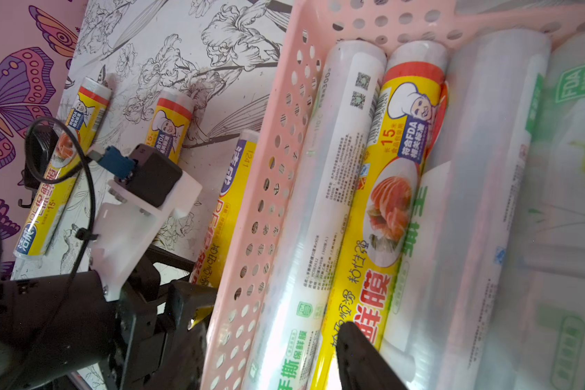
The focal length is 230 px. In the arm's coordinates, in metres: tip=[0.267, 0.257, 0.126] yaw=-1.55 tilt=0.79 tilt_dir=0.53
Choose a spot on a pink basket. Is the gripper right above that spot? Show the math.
Pink basket: pixel (388, 22)
Spot straight below the gripper: (324, 302)
Gap right in the image ≈ 0.057 m
Gap up in the image ≈ 0.175 m
Image right, in the arm's axes = (cos(yaw), sin(yaw)) = (cos(-1.55), sin(-1.55)) = (0.021, -1.000)
Image up, in the arm's axes = (-sin(yaw), cos(yaw)) = (1.000, 0.021)
Move = gap right · image right + gap up · image up = 0.057 · (0.021, -1.000) + 0.175 · (1.000, 0.021) = (0.176, -0.053) m
New position = tip + move = (0.267, 0.257) + (0.176, -0.053) = (0.443, 0.204) m
Length of the move = √(0.176² + (-0.053)²) = 0.184 m
Lined up (within 0.02 m)? 0.184 ≥ 0.02, so no
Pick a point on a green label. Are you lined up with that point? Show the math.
Green label: pixel (531, 120)
Spot straight below the gripper: (324, 302)
Gap right in the image ≈ 0.121 m
Gap up in the image ≈ 0.099 m
Image right, in the arm's axes = (cos(yaw), sin(yaw)) = (cos(-1.55), sin(-1.55)) = (0.021, -1.000)
Image up, in the arm's axes = (-sin(yaw), cos(yaw)) = (1.000, 0.021)
Move = gap right · image right + gap up · image up = 0.121 · (0.021, -1.000) + 0.099 · (1.000, 0.021) = (0.102, -0.119) m
New position = tip + move = (0.267, 0.257) + (0.102, -0.119) = (0.369, 0.138) m
Length of the move = √(0.102² + (-0.119)²) = 0.157 m
Lined up (within 0.02 m)? 0.157 ≥ 0.02, so no
